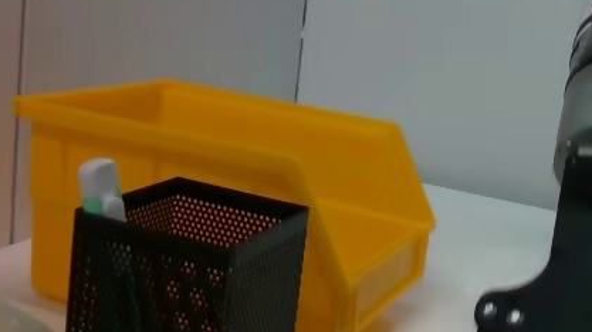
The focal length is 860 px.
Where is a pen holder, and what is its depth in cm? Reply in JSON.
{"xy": [178, 322], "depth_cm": 33.6}
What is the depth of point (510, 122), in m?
0.90
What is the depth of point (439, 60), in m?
0.91
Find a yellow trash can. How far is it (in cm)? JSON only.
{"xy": [260, 166], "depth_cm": 44.2}
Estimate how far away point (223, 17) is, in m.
0.80
